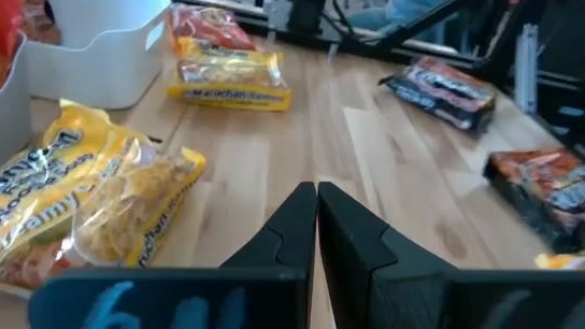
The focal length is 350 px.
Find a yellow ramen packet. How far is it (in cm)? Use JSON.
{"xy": [72, 209], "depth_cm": 18.2}
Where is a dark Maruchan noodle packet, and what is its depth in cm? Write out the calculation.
Location: (430, 85)
Edges: (403, 71), (491, 115)
Span in the image = sqrt((491 - 403)^2 + (115 - 71)^2) = 98 px
Real span ≈ 13.1 cm
Depth = focal length * real span / span in the image = 350 * 13.1 / 98 = 46.8 cm
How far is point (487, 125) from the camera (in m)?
0.473
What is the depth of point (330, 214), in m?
0.086
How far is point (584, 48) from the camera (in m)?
0.746
